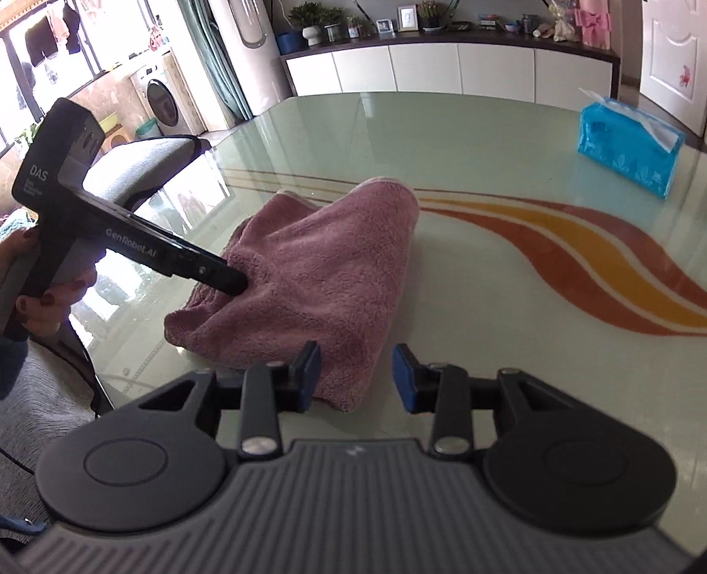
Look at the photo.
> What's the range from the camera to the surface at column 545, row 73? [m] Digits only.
1.088
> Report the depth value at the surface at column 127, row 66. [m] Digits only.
2.274
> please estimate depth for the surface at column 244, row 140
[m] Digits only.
0.567
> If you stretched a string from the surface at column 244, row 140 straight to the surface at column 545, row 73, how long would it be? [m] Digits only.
1.349
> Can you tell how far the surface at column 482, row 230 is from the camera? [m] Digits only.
0.270
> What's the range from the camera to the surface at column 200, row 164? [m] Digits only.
0.546
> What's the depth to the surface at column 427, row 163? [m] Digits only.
0.362
